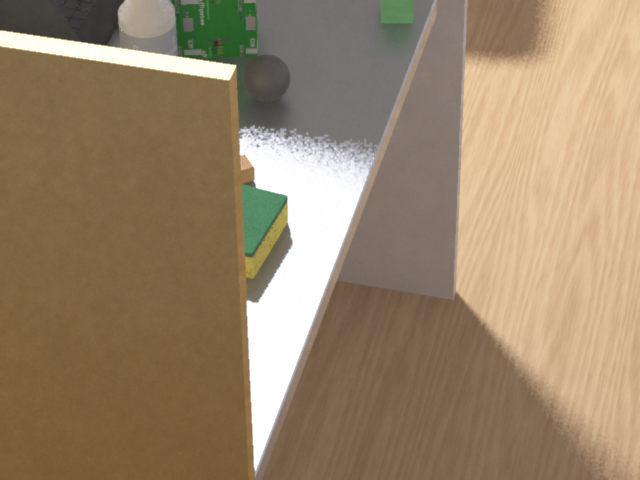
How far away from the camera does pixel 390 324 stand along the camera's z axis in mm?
3261

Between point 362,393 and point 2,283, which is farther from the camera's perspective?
point 362,393

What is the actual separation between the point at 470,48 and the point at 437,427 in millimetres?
913

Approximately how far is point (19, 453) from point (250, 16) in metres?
0.721

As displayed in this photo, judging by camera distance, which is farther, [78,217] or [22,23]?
[22,23]

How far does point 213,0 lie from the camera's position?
2.621 metres

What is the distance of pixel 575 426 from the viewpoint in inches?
121.98

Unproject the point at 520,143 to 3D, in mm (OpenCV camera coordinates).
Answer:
(330, -159, 3582)

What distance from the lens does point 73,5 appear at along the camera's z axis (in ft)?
8.995

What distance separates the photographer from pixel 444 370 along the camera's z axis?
10.454 feet

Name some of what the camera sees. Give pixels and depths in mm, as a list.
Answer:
- ball [266, 78]: 2569 mm

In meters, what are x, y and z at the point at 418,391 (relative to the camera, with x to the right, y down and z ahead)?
(0.143, 0.220, 3.154)

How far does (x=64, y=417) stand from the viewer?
82.33 inches

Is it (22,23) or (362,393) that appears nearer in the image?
(22,23)

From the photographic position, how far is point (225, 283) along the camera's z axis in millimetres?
1918

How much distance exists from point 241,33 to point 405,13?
214 millimetres

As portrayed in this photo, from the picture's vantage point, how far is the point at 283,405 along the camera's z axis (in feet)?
7.333

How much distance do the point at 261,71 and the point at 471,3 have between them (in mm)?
1374
